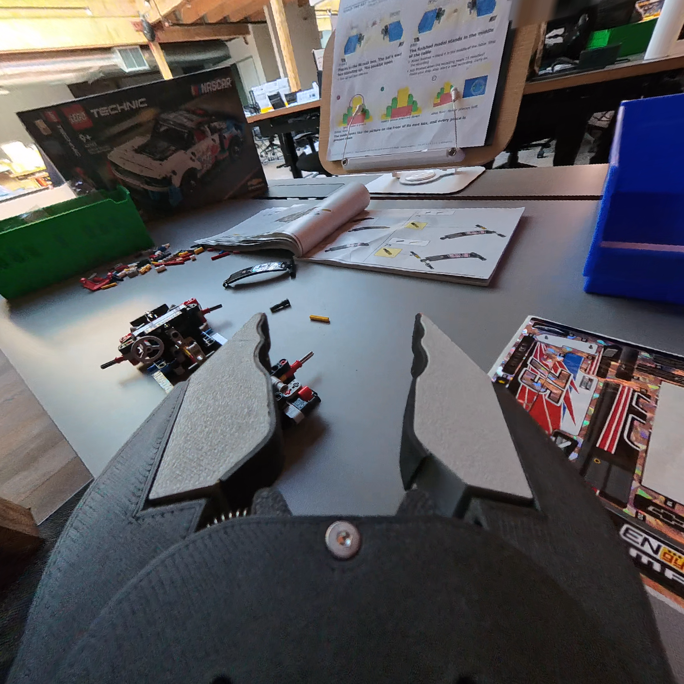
Operator: How far does the camera sit from the open instruction booklet near (x=407, y=240)?
A: 40.1 cm
B: 19.5 cm
Robot: A
Operator: Can you tell me which is farther away, the page stand near (x=414, y=80) or the sticker sheet near (x=592, y=407)?
A: the sticker sheet
B: the page stand
Robot: B
Operator: what is distance between the partly built brick car chassis near (x=165, y=340) and the page stand near (x=414, y=80)
A: 53.9 cm
B: 5.3 cm
C: 11.6 cm
D: 25.0 cm
Robot: A
